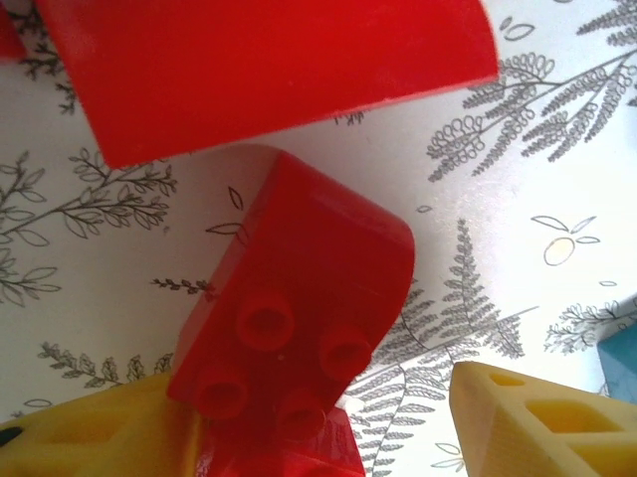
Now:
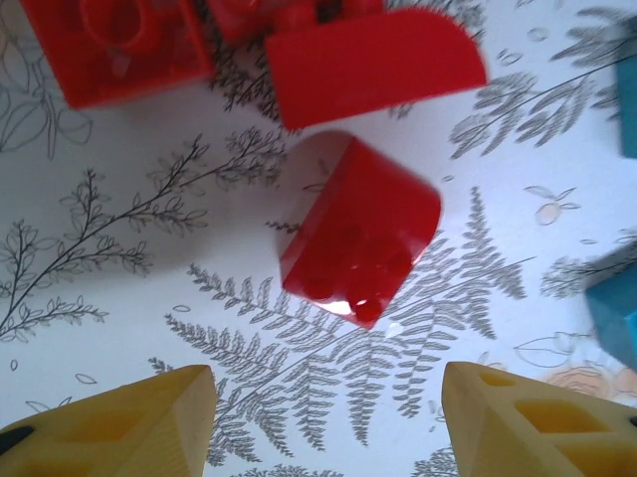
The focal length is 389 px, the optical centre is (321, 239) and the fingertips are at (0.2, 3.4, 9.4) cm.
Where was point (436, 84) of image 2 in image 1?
[415, 78]
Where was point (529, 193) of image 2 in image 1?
[536, 224]
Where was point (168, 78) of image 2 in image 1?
out of view
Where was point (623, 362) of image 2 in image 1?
out of view
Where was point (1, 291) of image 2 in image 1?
out of view
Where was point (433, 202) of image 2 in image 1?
[405, 249]
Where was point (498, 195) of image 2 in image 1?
[494, 229]
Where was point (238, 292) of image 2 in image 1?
[123, 376]
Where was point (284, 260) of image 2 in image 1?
[184, 334]
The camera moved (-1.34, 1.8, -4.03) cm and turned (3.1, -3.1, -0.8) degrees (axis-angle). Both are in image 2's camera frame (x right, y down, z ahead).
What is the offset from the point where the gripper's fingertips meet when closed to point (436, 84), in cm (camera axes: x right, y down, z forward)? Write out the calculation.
In image 1: (415, 78)
Lens distortion: small
With the camera's turn undone = (415, 78) rotated by (-3.1, 3.1, 0.8) degrees = (437, 101)
Parallax in y = 101 − 84 = 17 px
Pixels from centre = 101 − 239 = -138 px
Depth = (focal length × move down − pixels from centre × move ahead) ÷ parallax = (389 × 1.8 − (-138) × (-4.03)) ÷ 17 = (700.2 − 556.14) ÷ 17 = 144.06 ÷ 17 = 8.5 cm
Right of the camera = (x − centre x) × depth ÷ focal length = (436 − 321) × 8.5 ÷ 389 = 2.5 cm
Down from the camera = (y − centre y) × depth ÷ focal length = (84 − 239) × 8.5 ÷ 389 = -3.4 cm
Offset = (right, down, depth) − fingertips = (2.5, -3.4, 8.5) − (0.2, 3.4, 9.4) = (2.3, -6.8, -0.9) cm
Between the fingers? no
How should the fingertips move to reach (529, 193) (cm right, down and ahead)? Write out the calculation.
In image 1: (536, 224)
Lens distortion: small
With the camera's turn undone = (536, 224) rotated by (-3.1, 3.1, 0.8) degrees = (564, 248)
Parallax in y = 248 − 193 = 55 px
Pixels from centre = 248 − 239 = 9 px
Depth = (focal length × move down − pixels from centre × move ahead) ÷ parallax = (389 × 1.8 − 9 × (-4.03)) ÷ 55 = (700.2 − (-36.27)) ÷ 55 = 736.47 ÷ 55 = 13.4 cm
Right of the camera = (x − centre x) × depth ÷ focal length = (529 − 321) × 13.4 ÷ 389 = 7.2 cm
Down from the camera = (y − centre y) × depth ÷ focal length = (193 − 239) × 13.4 ÷ 389 = -1.6 cm
Offset = (right, down, depth) − fingertips = (7.2, -1.6, 13.4) − (0.2, 3.4, 9.4) = (7.0, -5.0, 4.0) cm
Between the fingers? no
